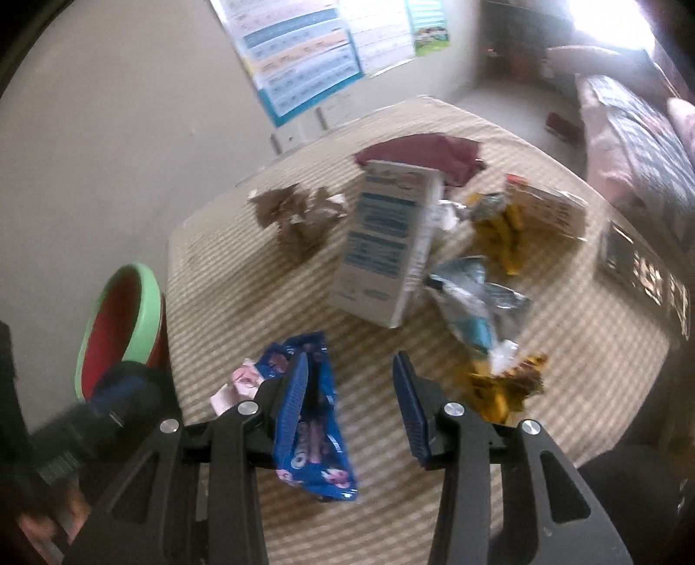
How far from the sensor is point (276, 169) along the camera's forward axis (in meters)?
0.365

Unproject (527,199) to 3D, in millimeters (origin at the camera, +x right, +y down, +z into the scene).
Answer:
(156, -81, 183)

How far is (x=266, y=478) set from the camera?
0.547 feet

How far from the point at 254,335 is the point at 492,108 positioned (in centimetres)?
170.7

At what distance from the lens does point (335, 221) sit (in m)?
0.232

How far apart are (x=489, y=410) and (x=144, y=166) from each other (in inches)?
26.18

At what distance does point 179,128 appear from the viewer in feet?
1.336

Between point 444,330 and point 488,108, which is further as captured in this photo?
point 488,108

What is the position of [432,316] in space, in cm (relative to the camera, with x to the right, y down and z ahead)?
(6.5, 1.8, 20.0)

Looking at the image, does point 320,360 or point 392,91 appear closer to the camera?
point 320,360

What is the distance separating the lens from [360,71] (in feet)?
2.180

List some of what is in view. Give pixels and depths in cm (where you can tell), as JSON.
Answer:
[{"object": "yellow wrapper", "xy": [500, 387], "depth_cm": 13.0}, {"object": "maroon bag", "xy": [417, 152], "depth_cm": 23.8}, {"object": "dark box", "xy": [643, 270]}, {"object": "silver wrapper", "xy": [474, 300], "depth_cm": 15.6}, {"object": "blue snack wrapper", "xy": [329, 461], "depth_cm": 14.0}, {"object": "striped tablecloth", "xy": [243, 304], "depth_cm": 25.3}]

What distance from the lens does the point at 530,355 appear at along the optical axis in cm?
16.2

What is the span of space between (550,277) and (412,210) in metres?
0.142

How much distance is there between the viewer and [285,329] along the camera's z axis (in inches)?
8.99

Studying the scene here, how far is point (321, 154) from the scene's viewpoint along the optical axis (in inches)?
13.91

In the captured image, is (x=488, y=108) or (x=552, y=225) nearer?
(x=552, y=225)

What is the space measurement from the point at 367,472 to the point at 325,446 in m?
0.042
